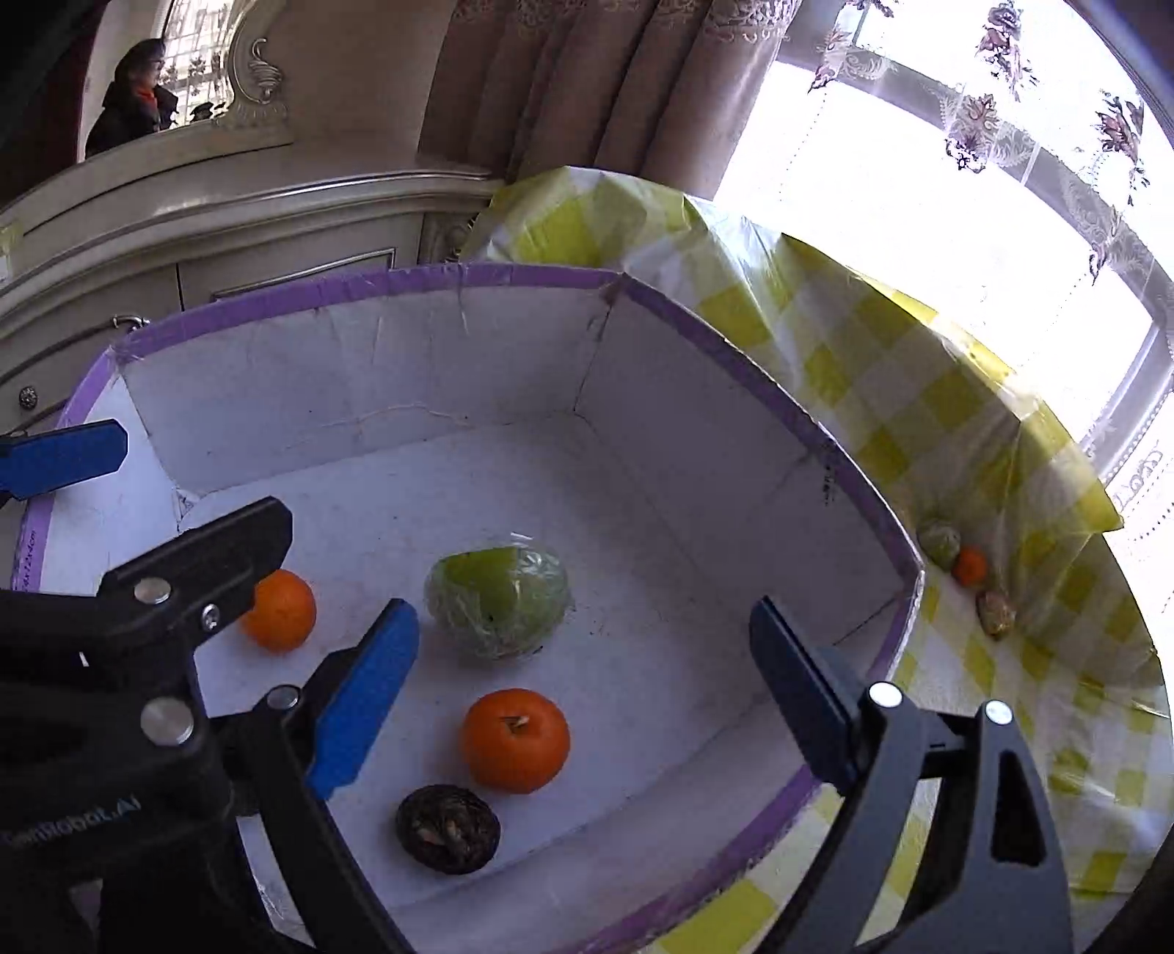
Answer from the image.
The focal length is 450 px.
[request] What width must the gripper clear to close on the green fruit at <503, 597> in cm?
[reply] 5.9 centimetres
